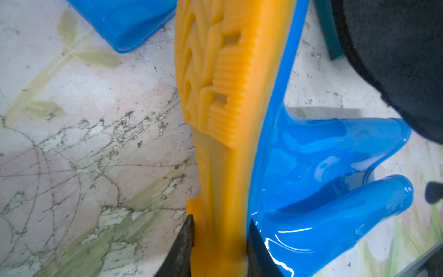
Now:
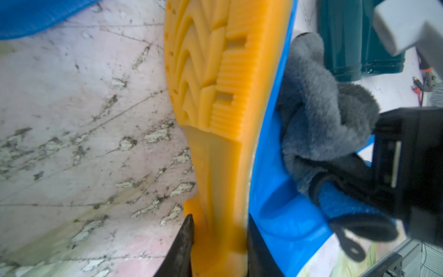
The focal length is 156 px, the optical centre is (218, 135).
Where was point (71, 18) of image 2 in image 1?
[149, 38]
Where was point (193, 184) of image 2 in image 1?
hidden
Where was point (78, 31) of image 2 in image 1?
[154, 45]
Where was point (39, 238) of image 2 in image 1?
[143, 190]
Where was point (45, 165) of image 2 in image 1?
[143, 136]
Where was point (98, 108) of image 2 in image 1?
[170, 94]
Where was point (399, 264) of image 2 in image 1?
out of view
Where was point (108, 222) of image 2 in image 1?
[186, 179]
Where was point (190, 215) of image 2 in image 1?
on the gripper
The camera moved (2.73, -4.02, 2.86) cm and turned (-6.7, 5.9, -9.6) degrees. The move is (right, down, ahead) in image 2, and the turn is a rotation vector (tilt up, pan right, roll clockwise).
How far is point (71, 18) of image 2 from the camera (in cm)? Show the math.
In image 1: (149, 38)
Lens distortion: small, but non-square pixels can throw off triangulation
Estimated depth ≈ 9.0 cm
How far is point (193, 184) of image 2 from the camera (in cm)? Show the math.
In image 1: hidden, so can't triangulate
Estimated depth ≈ 12.8 cm
